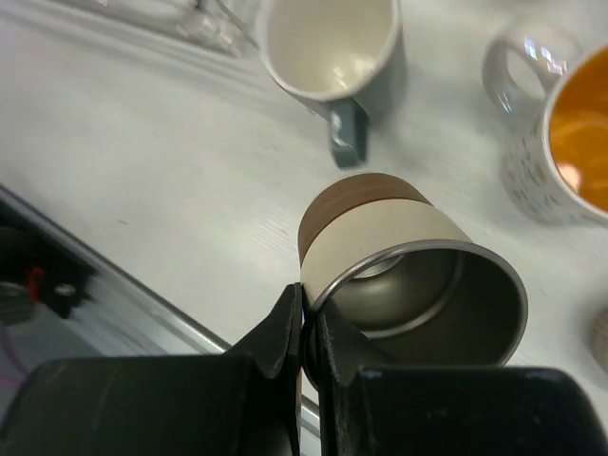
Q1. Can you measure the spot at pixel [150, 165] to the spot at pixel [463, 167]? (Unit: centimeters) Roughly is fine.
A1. 30 cm

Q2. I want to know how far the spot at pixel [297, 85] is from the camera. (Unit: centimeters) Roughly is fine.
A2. 22 cm

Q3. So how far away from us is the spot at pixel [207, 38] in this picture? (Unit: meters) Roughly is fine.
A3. 0.35 m

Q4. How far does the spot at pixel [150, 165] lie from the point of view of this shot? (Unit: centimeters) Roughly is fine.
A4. 38 cm

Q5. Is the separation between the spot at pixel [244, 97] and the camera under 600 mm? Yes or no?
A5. Yes

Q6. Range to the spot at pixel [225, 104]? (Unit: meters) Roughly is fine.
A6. 0.35 m

